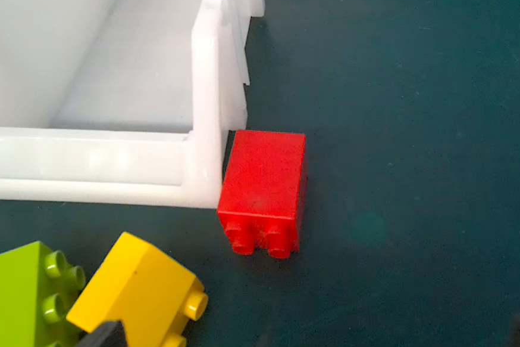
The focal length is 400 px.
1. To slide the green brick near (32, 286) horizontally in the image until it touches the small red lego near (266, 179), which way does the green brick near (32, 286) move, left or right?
right
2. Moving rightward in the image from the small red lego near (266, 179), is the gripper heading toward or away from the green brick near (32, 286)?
away from
